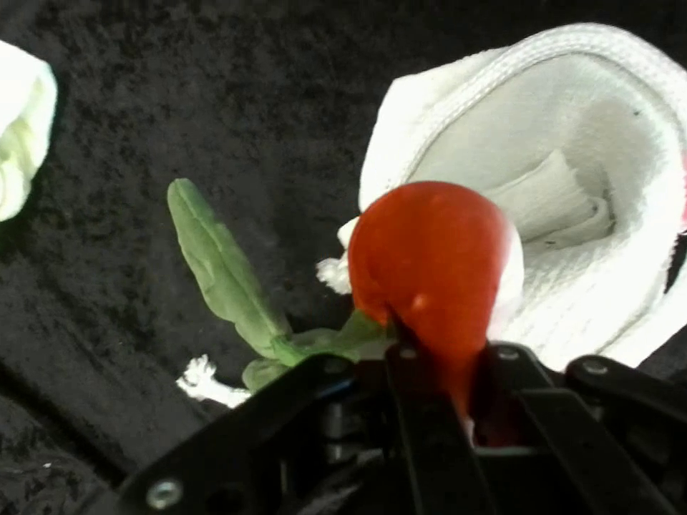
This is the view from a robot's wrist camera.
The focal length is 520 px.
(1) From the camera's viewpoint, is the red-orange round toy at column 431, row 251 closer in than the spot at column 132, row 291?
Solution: yes
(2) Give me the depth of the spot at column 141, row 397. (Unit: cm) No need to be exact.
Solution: about 39 cm
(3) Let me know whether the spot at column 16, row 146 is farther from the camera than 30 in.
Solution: no
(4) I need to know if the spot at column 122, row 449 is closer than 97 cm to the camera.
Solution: yes
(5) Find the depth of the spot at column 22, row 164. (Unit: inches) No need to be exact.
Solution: about 14 in
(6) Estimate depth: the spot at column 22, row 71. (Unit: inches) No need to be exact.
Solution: about 13 in
